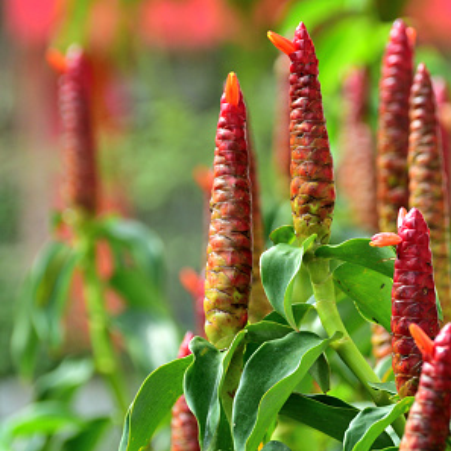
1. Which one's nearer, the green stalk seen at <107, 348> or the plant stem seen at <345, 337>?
the plant stem
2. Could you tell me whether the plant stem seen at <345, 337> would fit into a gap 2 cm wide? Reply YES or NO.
YES
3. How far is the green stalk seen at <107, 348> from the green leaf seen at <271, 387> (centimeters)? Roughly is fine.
approx. 66 cm
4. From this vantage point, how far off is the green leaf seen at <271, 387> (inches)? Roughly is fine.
approx. 29 in
